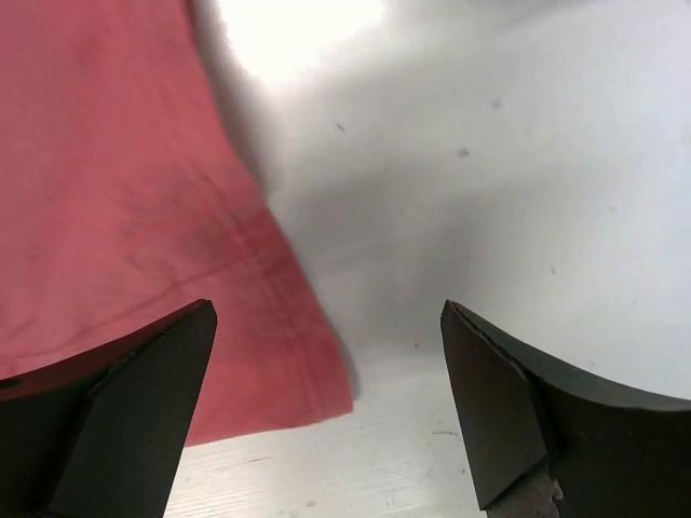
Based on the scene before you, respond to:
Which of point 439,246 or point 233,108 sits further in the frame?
point 439,246

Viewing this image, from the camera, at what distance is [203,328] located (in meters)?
0.138

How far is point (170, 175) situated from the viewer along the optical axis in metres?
0.175

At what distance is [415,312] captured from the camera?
210 mm

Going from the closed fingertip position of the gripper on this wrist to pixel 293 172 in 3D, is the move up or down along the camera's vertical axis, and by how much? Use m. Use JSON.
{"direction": "up", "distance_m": 0.056}

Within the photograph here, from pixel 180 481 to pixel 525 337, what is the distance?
0.223 m

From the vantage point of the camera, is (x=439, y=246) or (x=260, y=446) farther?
(x=260, y=446)

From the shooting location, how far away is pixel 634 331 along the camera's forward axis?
0.714 feet

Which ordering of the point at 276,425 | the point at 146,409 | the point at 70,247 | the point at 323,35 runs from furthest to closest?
the point at 276,425, the point at 70,247, the point at 323,35, the point at 146,409

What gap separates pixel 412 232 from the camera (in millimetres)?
191

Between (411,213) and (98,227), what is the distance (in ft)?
0.455

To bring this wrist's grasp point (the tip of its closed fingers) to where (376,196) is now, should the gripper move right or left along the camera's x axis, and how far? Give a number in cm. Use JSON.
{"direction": "right", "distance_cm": 1.9}

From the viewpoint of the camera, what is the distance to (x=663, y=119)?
171 mm

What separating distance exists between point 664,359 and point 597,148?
131mm

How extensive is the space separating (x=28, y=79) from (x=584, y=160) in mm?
224

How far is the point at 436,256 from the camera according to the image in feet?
0.645

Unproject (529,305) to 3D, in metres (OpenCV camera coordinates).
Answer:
(0.091, 0.020, 0.210)

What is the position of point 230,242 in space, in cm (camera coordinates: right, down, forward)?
(-5.1, -1.0, 18.8)

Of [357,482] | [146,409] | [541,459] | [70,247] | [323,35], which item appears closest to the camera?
[541,459]

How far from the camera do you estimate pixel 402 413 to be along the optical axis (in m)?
0.240

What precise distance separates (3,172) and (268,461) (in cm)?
20.1

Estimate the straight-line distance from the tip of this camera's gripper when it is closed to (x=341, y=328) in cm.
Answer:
6.6

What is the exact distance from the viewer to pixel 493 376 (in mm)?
100

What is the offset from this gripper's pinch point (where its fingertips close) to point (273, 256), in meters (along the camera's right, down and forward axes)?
(-0.027, -0.021, 0.044)

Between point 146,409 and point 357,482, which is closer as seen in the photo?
point 146,409

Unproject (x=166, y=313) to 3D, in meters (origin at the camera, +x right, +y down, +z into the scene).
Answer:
(-0.087, 0.023, 0.206)

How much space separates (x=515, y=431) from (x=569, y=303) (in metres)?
0.144
